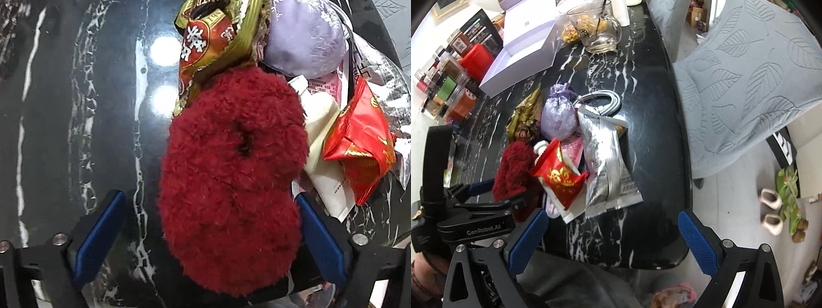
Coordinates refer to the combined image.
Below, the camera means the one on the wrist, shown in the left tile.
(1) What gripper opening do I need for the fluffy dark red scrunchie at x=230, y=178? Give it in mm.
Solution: About 58 mm
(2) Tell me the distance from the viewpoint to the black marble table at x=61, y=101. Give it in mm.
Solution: About 131 mm
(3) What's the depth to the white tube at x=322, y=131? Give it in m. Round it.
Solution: About 0.11 m
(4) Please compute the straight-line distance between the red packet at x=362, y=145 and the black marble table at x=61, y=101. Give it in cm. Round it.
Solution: About 19 cm
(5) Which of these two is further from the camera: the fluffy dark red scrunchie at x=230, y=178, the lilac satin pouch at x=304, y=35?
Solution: The lilac satin pouch
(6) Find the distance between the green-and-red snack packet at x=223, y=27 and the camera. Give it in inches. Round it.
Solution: About 3 in
